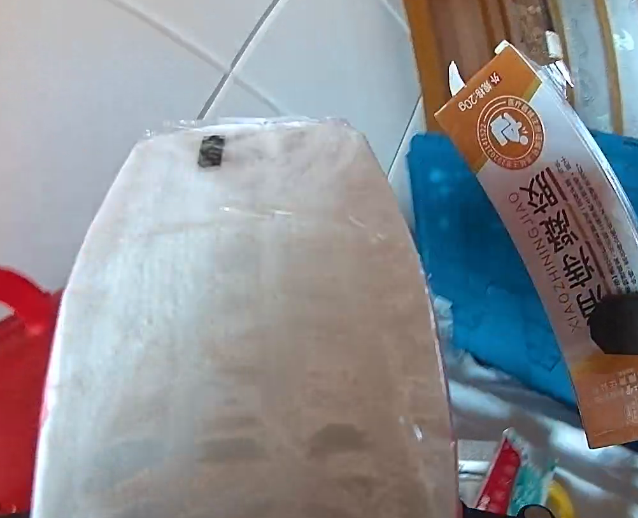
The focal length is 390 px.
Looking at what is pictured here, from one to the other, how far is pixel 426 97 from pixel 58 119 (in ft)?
2.31

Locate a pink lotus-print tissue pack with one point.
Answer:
[242,357]

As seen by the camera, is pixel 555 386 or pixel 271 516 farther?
pixel 555 386

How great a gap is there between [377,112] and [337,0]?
25.6 centimetres

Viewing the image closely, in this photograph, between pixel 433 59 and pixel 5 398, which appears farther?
pixel 433 59

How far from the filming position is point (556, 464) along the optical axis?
32.3cm

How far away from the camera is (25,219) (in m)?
0.40

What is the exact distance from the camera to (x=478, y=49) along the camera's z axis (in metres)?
0.77

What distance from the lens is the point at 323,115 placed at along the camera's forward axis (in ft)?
2.30

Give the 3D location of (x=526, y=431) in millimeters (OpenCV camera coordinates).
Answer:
(246, 181, 370)

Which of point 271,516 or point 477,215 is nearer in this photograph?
point 271,516

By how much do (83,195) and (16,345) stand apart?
27.2cm

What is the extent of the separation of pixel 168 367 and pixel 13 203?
49.0cm

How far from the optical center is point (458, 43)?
774 mm

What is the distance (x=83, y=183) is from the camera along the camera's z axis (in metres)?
0.45

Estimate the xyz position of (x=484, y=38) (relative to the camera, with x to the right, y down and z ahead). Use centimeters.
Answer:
(41.2, -53.5, 77.4)

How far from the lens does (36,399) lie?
0.23 meters

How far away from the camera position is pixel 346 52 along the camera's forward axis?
710mm
